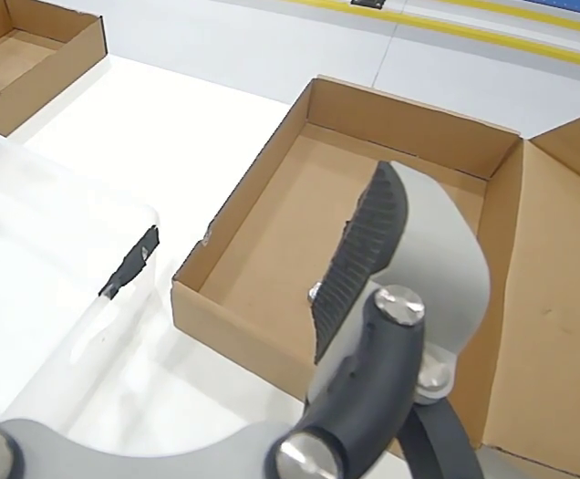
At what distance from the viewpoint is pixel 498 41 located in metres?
1.856

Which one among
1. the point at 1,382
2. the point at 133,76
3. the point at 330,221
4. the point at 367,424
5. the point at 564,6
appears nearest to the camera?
the point at 367,424

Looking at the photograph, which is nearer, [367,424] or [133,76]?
[367,424]

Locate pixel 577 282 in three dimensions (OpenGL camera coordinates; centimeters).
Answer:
(21.8, -3.2, -41.5)

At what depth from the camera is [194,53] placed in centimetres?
157.8

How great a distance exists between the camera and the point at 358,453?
74mm

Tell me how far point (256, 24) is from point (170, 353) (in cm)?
167.8

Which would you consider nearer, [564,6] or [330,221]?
[330,221]

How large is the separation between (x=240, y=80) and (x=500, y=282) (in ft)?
4.245

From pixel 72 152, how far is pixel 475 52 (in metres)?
1.755

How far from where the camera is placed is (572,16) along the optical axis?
1862 millimetres

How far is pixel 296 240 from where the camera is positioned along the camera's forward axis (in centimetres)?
45.0

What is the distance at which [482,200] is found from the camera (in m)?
0.521

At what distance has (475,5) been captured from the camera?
1.904 meters

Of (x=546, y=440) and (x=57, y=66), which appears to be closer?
(x=546, y=440)

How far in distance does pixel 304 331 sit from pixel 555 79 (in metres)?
1.780

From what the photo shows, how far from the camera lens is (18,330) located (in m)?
0.350

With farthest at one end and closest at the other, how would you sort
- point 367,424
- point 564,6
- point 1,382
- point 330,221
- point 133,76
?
point 564,6 → point 133,76 → point 330,221 → point 1,382 → point 367,424

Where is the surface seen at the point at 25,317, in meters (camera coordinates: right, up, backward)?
(-0.227, -0.077, -0.357)

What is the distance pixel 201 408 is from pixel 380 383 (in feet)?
0.998

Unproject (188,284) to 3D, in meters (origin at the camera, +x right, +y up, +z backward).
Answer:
(-0.085, -0.043, -0.370)

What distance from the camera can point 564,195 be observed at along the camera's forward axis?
1.527 ft

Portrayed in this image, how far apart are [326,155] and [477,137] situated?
15.2 centimetres
